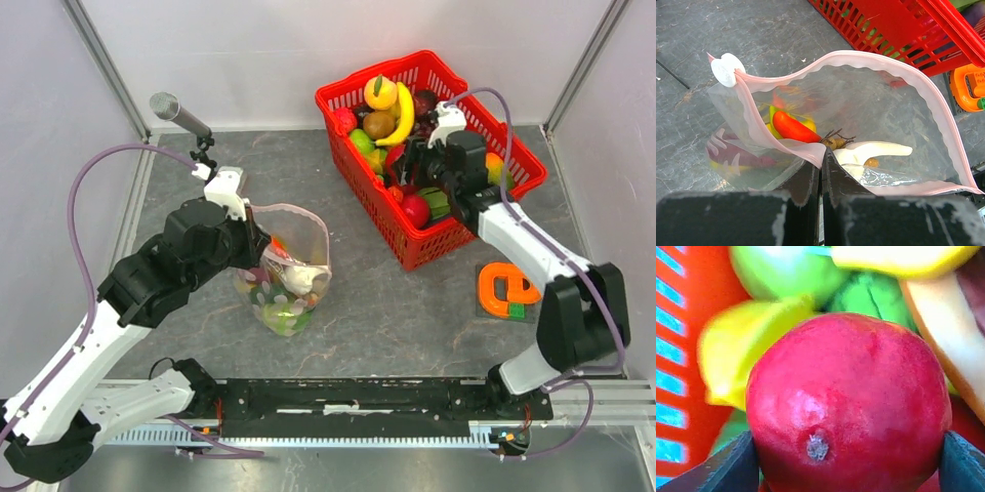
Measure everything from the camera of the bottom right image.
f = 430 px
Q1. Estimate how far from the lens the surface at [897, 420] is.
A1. 4.8 in.

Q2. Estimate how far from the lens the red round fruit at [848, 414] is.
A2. 4.7 in.

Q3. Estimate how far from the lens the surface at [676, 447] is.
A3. 7.2 in.

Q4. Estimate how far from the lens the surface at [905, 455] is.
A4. 4.9 in.

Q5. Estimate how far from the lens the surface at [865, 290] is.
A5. 10.0 in.

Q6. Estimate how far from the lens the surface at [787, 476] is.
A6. 5.1 in.

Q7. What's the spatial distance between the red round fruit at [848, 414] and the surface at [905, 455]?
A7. 0.9 in.

